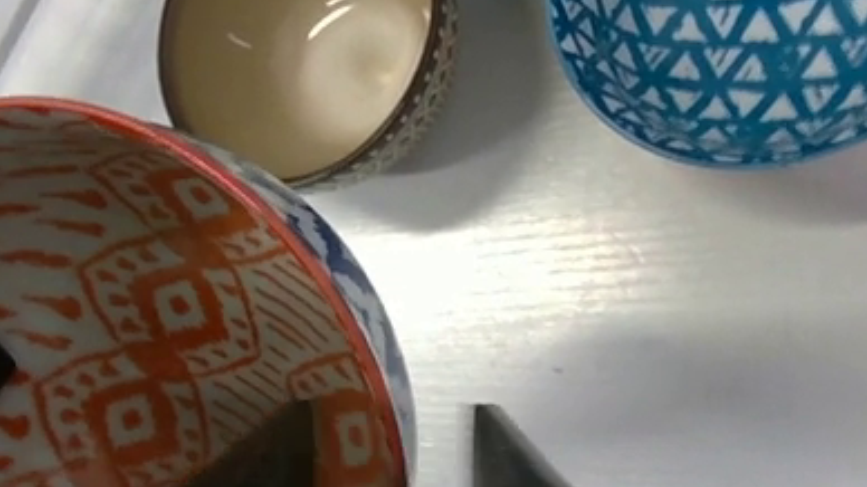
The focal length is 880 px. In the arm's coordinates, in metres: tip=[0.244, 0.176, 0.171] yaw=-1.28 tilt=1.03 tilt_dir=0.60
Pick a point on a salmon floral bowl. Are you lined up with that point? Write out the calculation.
Salmon floral bowl: pixel (162, 289)
Spot straight below the gripper: (630, 409)
Offset right in the image ≈ -0.060 m
Offset up in the image ≈ 0.027 m
Image right, in the arm's axes = (cos(yaw), sin(yaw)) = (cos(-1.28), sin(-1.28)) = (0.287, -0.958)
Image up, in the arm's axes = (-sin(yaw), cos(yaw)) = (0.958, 0.287)
Move = offset right × image right + offset up × image up = -0.060 × (0.287, -0.958) + 0.027 × (0.958, 0.287) = (0.009, 0.065) m
Goal = tip + move = (0.244, 0.176) + (0.009, 0.065) = (0.253, 0.241) m
Length of the move = √(0.009² + 0.065²) = 0.066 m
Lined up (within 0.02 m)? 0.066 ≥ 0.02, so no
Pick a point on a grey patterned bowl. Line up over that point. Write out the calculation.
Grey patterned bowl: pixel (309, 7)
Spot straight below the gripper: (630, 409)
Offset right in the image ≈ -0.116 m
Offset up in the image ≈ 0.154 m
Image right, in the arm's axes = (cos(yaw), sin(yaw)) = (cos(-1.28), sin(-1.28)) = (0.287, -0.958)
Image up, in the arm's axes = (-sin(yaw), cos(yaw)) = (0.958, 0.287)
Move = offset right × image right + offset up × image up = -0.116 × (0.287, -0.958) + 0.154 × (0.958, 0.287) = (0.114, 0.155) m
Goal = tip + move = (0.244, 0.176) + (0.114, 0.155) = (0.358, 0.331) m
Length of the move = √(0.114² + 0.155²) = 0.192 m
Lined up before the move (within 0.02 m)? 0.192 ≥ 0.02, so no
